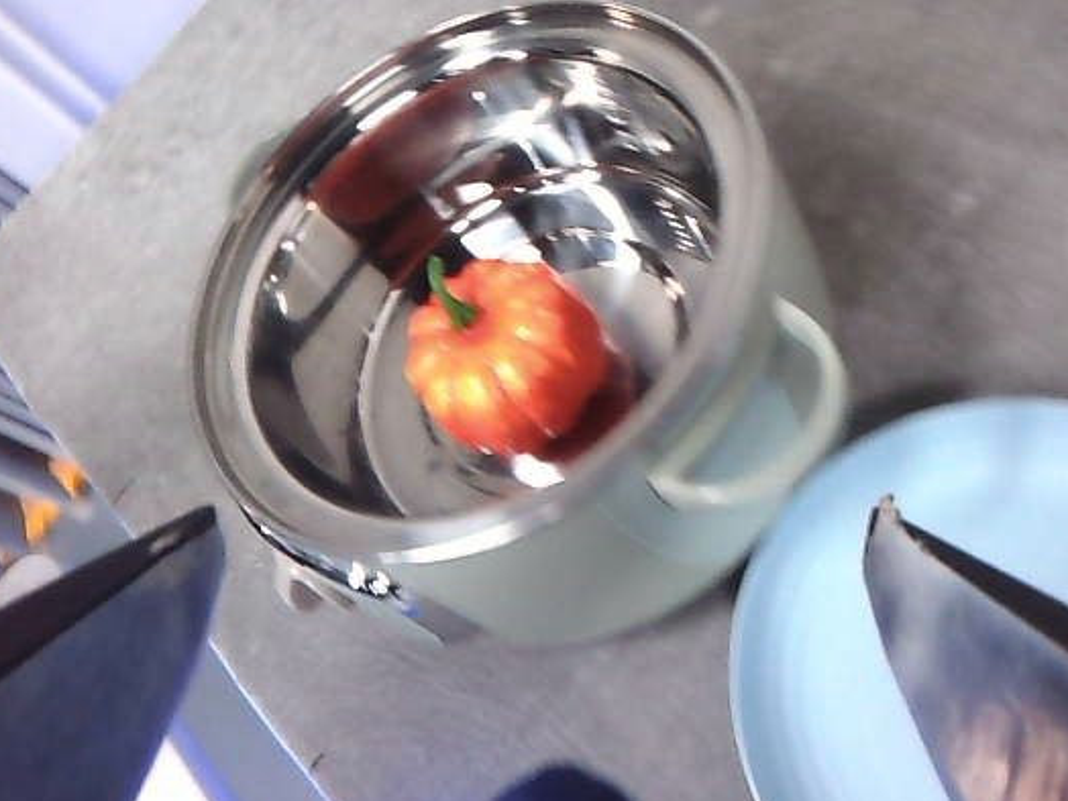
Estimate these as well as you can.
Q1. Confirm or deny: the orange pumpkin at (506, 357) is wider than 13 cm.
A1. No

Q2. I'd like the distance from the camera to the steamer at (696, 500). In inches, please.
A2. In camera coordinates, the steamer at (696, 500) has a depth of 10.9 in.

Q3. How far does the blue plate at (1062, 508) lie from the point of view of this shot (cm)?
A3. Relative to the camera, the blue plate at (1062, 508) sits at a depth of 33.9 cm.

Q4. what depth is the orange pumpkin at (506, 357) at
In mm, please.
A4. In this image, the depth of the orange pumpkin at (506, 357) is roughly 350 mm.

